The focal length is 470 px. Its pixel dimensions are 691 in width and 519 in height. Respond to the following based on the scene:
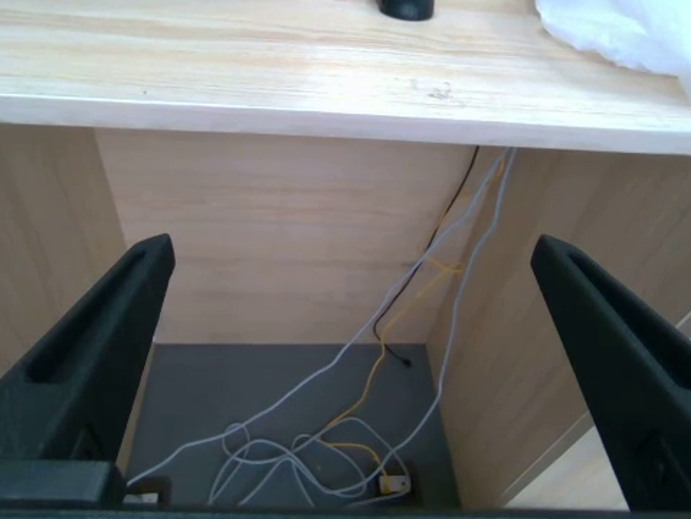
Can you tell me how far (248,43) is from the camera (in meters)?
0.34

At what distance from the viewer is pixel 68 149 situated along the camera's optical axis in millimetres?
715

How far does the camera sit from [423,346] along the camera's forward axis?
131.5 cm

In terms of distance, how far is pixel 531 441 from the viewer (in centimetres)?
80.8

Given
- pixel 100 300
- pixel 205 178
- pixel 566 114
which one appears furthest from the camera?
pixel 205 178

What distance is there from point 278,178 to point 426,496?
0.77m

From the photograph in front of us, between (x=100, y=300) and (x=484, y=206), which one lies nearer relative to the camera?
(x=100, y=300)

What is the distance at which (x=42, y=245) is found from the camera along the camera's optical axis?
24.82 inches

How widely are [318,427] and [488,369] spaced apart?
432 millimetres

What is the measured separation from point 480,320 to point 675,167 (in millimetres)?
508

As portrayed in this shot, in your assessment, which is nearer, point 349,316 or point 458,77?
point 458,77

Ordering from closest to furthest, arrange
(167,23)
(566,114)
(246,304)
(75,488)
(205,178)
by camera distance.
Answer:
1. (75,488)
2. (566,114)
3. (167,23)
4. (205,178)
5. (246,304)

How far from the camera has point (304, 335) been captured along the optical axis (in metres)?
1.26

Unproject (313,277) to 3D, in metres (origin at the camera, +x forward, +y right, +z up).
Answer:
(1.103, -0.076, -0.043)

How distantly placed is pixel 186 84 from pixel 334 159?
2.030 ft

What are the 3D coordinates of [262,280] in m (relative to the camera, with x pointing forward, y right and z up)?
(1.096, -0.192, -0.049)

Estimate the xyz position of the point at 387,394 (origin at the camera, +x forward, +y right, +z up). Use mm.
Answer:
(1211, 107, -343)

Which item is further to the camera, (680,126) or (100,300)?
(680,126)

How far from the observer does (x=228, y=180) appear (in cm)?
89.6

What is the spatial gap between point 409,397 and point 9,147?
99.3cm

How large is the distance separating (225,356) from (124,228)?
44.3cm

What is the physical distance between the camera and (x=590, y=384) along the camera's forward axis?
11.0 cm

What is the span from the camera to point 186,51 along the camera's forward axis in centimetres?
31.3
